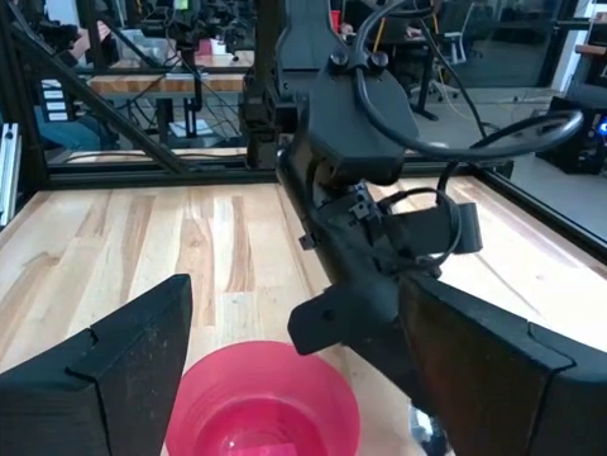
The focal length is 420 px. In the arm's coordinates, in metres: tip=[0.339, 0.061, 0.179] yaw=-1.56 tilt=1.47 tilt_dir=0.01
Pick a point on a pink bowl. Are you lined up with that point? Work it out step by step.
Pink bowl: pixel (261, 405)
Spot straight below the gripper: below the image
Gap right in the image ≈ -0.021 m
Gap up in the image ≈ 0.123 m
Image right, in the arm's axes = (cos(yaw), sin(yaw)) = (cos(-1.56), sin(-1.56)) = (0.011, -1.000)
Image up, in the arm's axes = (-sin(yaw), cos(yaw)) = (1.000, 0.011)
Move = gap right × image right + gap up × image up = -0.021 × (0.011, -1.000) + 0.123 × (1.000, 0.011) = (0.123, 0.022) m
Goal = tip + move = (0.339, 0.061) + (0.123, 0.022) = (0.462, 0.083) m
Distance to move = √(0.123² + 0.022²) = 0.125 m
Lined up (within 0.02 m)? 0.125 ≥ 0.02, so no
